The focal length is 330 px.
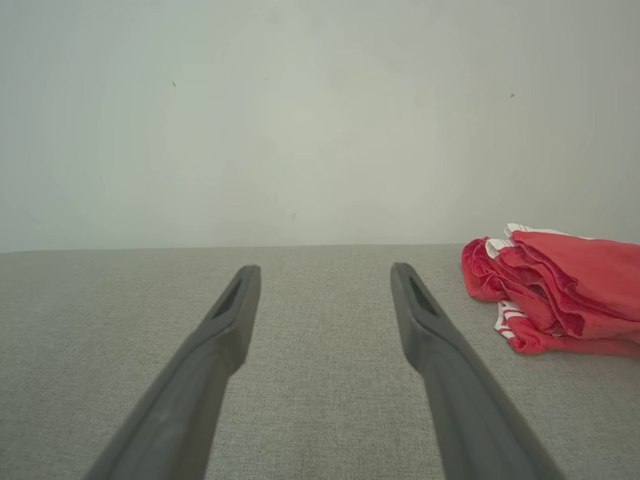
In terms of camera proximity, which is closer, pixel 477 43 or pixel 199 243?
pixel 477 43

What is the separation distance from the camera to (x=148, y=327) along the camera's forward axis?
317mm

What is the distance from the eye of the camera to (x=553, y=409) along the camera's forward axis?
21.0 centimetres

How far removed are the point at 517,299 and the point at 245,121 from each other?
20.61 inches

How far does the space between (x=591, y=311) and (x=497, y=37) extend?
0.480 m

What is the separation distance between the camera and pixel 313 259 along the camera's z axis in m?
0.443

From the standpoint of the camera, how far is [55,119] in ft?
2.135

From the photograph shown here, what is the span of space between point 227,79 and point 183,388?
622mm

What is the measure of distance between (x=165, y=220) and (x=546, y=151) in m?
0.743

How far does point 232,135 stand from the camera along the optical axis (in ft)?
2.042

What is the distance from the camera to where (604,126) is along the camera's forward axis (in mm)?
540

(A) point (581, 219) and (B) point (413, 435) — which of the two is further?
(A) point (581, 219)

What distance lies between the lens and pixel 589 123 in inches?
21.34

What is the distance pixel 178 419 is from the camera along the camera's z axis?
0.060 meters

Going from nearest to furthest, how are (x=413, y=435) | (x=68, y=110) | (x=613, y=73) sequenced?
(x=413, y=435) < (x=613, y=73) < (x=68, y=110)

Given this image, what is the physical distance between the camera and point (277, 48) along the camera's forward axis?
56.6 cm

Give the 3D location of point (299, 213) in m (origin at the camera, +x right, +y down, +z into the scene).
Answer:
(-0.040, -0.051, 0.657)

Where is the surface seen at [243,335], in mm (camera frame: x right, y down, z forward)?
(-21, 26, 89)

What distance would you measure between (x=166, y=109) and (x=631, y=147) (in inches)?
32.79

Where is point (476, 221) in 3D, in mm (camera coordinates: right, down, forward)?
(302, -37, 620)

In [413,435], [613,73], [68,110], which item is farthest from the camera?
[68,110]

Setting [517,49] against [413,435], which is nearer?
[413,435]

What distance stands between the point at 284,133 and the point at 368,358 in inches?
18.28
